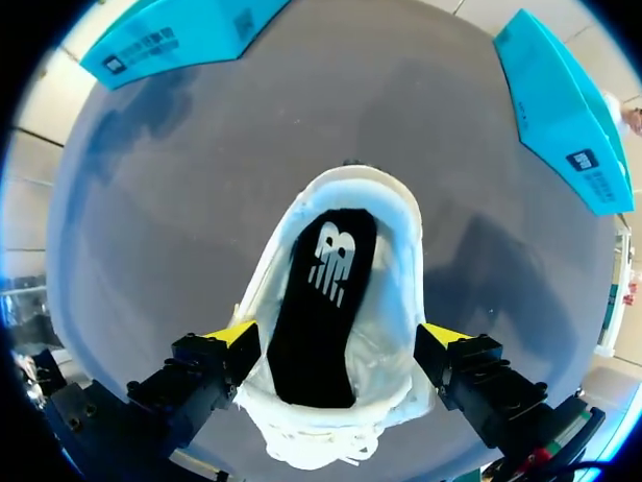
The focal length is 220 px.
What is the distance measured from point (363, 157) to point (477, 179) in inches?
5.31

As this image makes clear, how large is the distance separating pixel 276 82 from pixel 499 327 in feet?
1.297

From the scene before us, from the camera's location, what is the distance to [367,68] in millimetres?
198

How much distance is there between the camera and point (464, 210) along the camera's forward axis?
0.193 m

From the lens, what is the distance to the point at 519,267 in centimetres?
19.0

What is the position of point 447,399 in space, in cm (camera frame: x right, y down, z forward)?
(4.7, 6.1, 5.7)

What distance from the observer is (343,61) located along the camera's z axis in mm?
199

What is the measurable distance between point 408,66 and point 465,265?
254 millimetres

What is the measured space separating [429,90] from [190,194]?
29.9 centimetres

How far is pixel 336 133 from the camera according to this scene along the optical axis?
0.197 meters

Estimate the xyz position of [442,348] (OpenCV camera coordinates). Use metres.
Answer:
(0.048, 0.043, 0.071)

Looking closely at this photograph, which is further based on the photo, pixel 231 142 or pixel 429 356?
pixel 231 142

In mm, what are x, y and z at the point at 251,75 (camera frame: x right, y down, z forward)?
(-88, -199, 200)

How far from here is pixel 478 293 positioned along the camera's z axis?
191 mm

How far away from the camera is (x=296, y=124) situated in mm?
197

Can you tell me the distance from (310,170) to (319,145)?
0.027 m

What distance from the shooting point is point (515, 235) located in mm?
191

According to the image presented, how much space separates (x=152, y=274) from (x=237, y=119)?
0.647 ft

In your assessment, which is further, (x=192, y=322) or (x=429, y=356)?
(x=192, y=322)

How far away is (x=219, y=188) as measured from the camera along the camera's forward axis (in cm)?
19.8

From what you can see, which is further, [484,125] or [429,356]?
[484,125]
